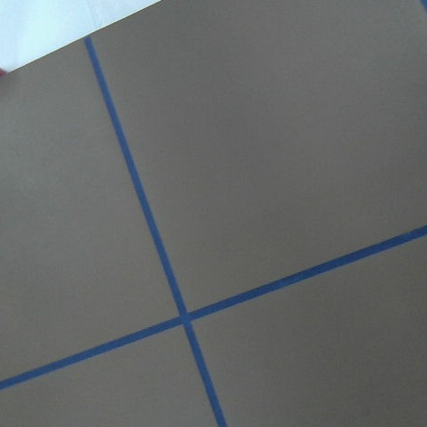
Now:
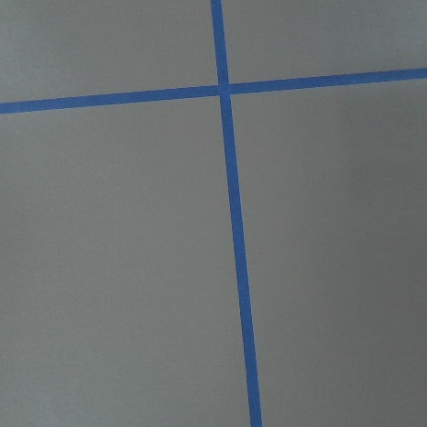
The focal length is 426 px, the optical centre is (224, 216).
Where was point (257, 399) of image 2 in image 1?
out of view
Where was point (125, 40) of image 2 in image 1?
[105, 299]
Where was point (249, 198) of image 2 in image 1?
[226, 403]
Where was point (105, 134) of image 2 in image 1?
[108, 376]
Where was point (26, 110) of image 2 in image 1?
[49, 371]
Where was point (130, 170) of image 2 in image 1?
[132, 401]
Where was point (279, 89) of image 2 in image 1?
[226, 306]
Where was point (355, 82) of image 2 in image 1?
[285, 285]
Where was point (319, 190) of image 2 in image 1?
[279, 383]
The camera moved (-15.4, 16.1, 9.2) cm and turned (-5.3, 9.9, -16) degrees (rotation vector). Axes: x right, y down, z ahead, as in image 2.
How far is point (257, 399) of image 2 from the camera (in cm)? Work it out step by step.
Same point in image 1: out of view, so can't triangulate
Estimated depth: about 37.6 cm
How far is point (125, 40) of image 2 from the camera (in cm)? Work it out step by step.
Same point in image 1: (105, 299)
Lens distortion: small
Without the rotation = (105, 299) rotated by (5.3, -9.9, 16) degrees = (9, 215)
Parallax in y = 215 - 40 = 175 px
Pixels from centre = 215 - 216 = -1 px
Depth = (focal length * move down - pixels from centre * move ahead) / parallax = (426 * 16.1 - (-1) * 9.2) / 175 = (6858.6 - (-9.2)) / 175 = 6867.8 / 175 = 39.2 cm
